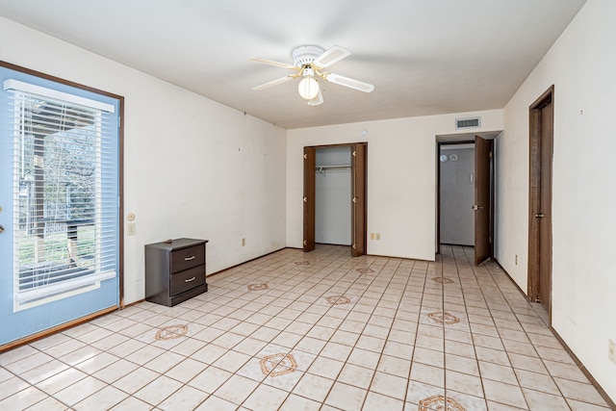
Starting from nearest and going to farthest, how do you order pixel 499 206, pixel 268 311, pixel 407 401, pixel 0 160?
pixel 407 401
pixel 0 160
pixel 268 311
pixel 499 206

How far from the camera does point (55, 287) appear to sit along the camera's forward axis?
252 centimetres

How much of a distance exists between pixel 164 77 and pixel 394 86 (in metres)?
2.66

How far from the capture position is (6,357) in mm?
2154

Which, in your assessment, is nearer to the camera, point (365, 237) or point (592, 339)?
point (592, 339)

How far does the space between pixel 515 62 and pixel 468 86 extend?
69 cm

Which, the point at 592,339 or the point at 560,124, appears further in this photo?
the point at 560,124

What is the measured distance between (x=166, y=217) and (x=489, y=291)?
3.90 metres

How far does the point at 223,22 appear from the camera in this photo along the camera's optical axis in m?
2.30

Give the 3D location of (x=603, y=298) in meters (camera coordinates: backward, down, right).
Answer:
(-1.78, 0.55, 1.74)

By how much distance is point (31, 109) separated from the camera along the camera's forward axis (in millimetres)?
2363

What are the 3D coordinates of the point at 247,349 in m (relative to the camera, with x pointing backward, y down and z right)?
(-2.26, 1.08, -0.45)

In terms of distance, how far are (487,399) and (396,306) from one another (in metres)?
1.41

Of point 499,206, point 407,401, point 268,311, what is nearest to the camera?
point 407,401

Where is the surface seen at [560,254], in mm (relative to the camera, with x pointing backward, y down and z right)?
(-2441, 396, 2039)

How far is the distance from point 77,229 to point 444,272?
4443 mm

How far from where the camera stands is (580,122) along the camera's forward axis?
211cm

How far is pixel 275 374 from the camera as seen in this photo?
1948 millimetres

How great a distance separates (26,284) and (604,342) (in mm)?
3958

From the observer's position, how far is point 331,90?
3826 millimetres

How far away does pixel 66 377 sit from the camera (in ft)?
6.29

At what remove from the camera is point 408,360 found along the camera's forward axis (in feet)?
6.94

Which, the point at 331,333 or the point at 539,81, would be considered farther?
the point at 539,81
